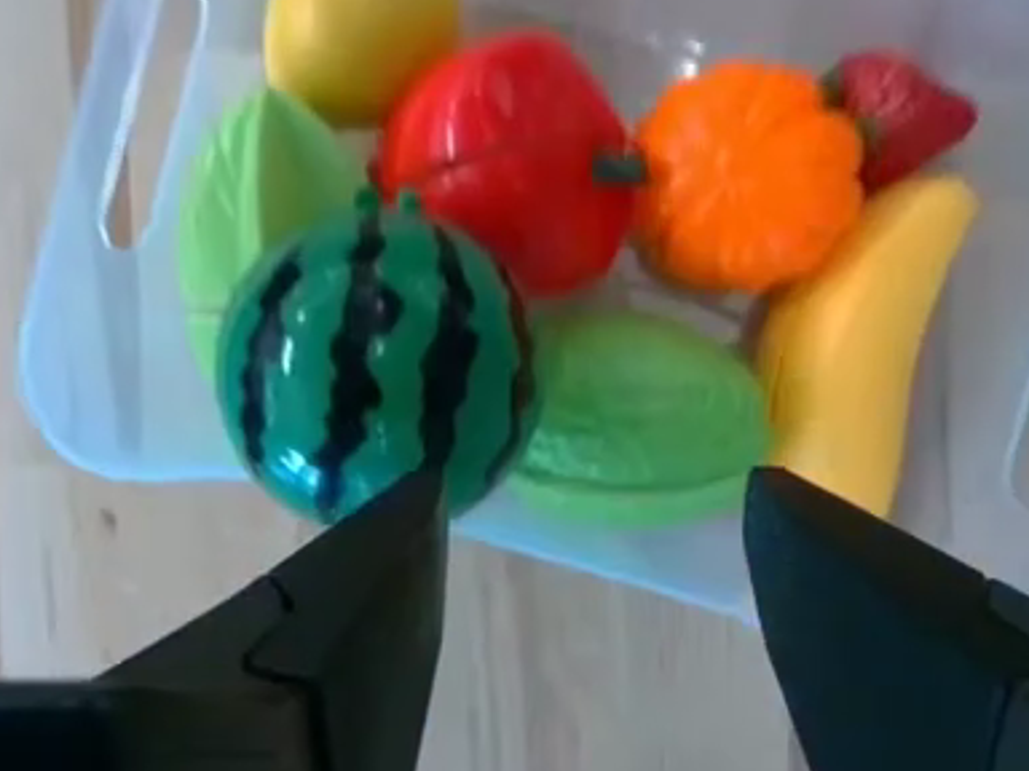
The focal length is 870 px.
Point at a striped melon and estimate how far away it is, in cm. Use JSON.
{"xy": [376, 354], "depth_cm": 14.3}
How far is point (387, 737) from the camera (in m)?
0.08
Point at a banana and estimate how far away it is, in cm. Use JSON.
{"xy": [850, 341], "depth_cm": 18.8}
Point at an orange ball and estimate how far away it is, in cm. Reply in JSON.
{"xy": [748, 175], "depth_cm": 18.2}
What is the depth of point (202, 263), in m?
0.18
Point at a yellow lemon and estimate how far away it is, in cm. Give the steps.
Position in the image: (363, 6)
Edge pixels: (267, 26), (460, 14)
Size in the image = sqrt((460 - 267)^2 + (26 - 14)^2) = 193 px
Physical size ≈ 4.4 cm
Distance = focal length * physical size / size in the image = 870 * 4.4 / 193 = 19.8 cm
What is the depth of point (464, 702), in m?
0.24
